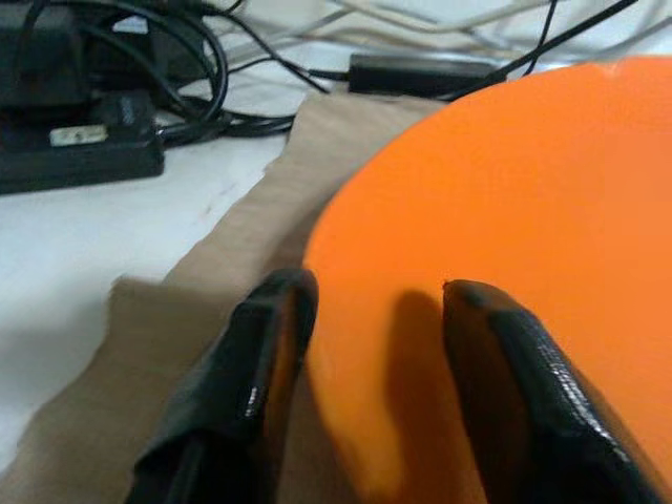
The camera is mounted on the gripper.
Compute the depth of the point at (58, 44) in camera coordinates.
18.5cm

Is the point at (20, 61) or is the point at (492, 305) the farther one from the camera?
The point at (20, 61)

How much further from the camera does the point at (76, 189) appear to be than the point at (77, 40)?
4.0cm

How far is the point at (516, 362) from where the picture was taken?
6.6cm

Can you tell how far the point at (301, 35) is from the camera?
41.0cm

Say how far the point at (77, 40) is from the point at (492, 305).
21.7cm

